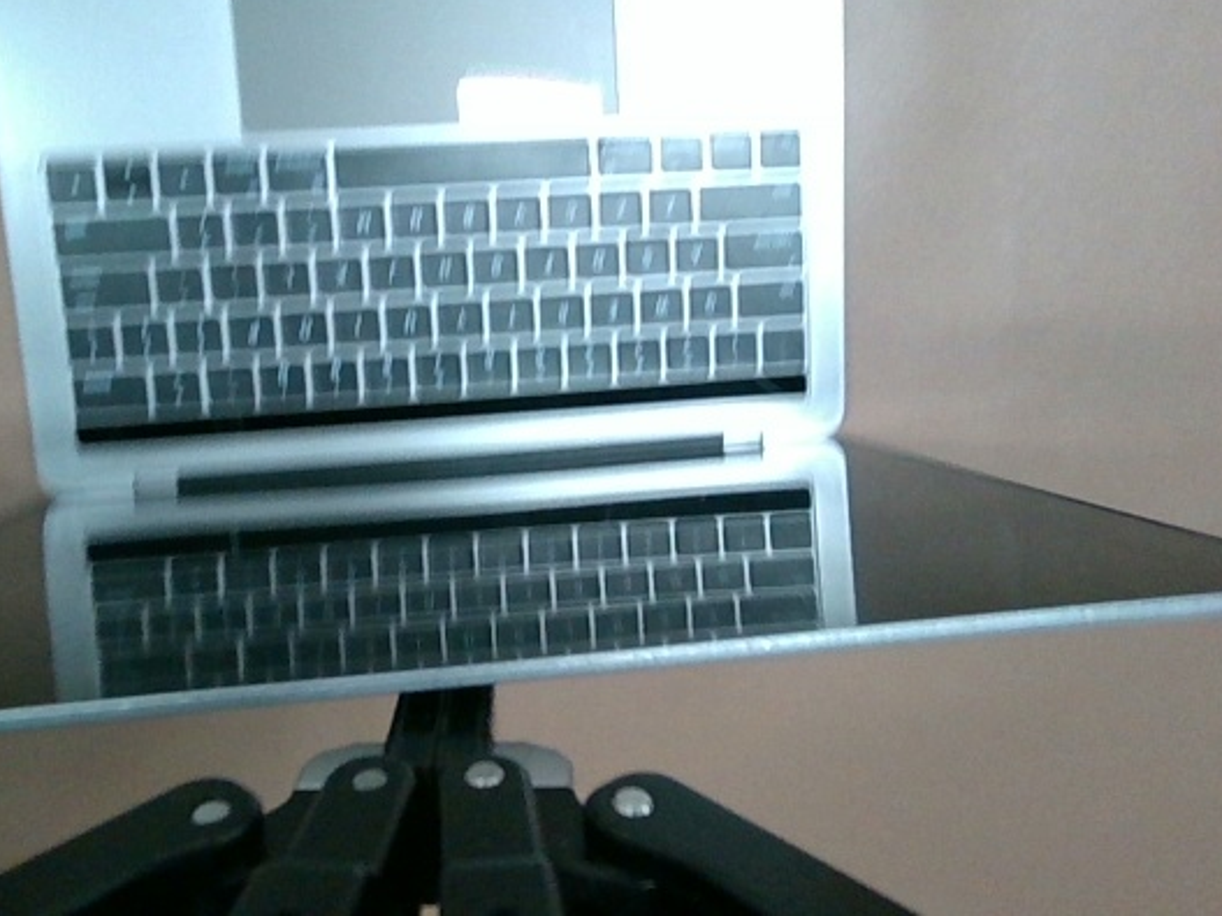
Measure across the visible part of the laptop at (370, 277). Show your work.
Physical size ~ 30.2 cm
Opposite edges: (14, 284), (840, 269)
Size in the image = sqrt((840 - 14)**2 + (284 - 269)**2) = 826 px
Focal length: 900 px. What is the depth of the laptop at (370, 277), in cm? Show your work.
Distance = focal length * physical size / size in the image = 900 * 30.2 / 826 = 32.9 cm
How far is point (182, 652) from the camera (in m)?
0.236
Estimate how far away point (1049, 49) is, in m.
0.344
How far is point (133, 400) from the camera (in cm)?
32.4
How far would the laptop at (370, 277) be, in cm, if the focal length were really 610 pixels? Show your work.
Distance = focal length * physical size / size in the image = 610 * 30.2 / 826 = 22.3 cm
